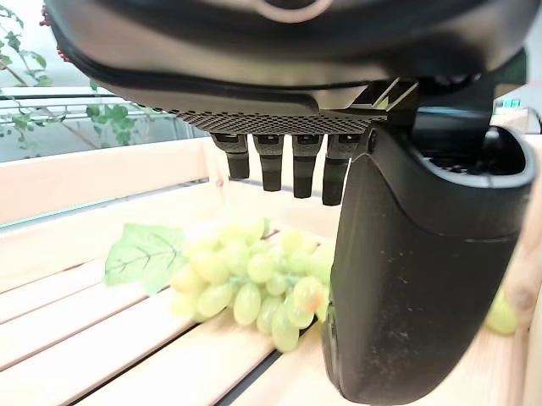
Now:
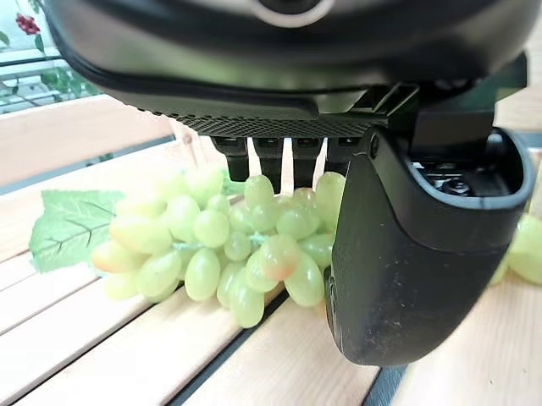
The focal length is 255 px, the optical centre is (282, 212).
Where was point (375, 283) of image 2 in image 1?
on the gripper
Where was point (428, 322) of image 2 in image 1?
on the gripper
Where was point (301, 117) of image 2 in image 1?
on the gripper
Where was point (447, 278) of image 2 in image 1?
on the gripper
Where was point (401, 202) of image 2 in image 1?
on the gripper
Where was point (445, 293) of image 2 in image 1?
on the gripper
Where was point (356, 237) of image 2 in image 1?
on the gripper
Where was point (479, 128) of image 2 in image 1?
on the gripper
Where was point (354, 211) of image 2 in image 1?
on the gripper
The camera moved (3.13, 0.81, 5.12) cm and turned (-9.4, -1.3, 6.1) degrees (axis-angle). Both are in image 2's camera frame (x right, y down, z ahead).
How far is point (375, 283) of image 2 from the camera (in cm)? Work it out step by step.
In image 1: it moves with the camera, so can't triangulate
Estimated depth ~ 6.1 cm
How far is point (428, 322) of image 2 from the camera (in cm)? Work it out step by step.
In image 1: it moves with the camera, so can't triangulate
Estimated depth ~ 6.2 cm
